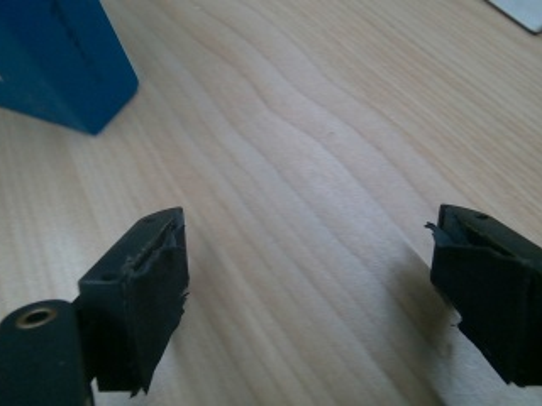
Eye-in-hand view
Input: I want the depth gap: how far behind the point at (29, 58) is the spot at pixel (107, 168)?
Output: 2.5 cm
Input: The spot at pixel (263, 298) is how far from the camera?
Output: 10.3 cm
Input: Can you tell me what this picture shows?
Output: Two black gripper fingers are held open over a light wooden surface, with part of a blue object at the upper left and a bit of a pale object at the upper right corner.
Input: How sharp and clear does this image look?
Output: It looks a little soft and grainy, though the main shapes are still easy to make out.
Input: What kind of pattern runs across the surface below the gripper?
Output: Wavy wood grain
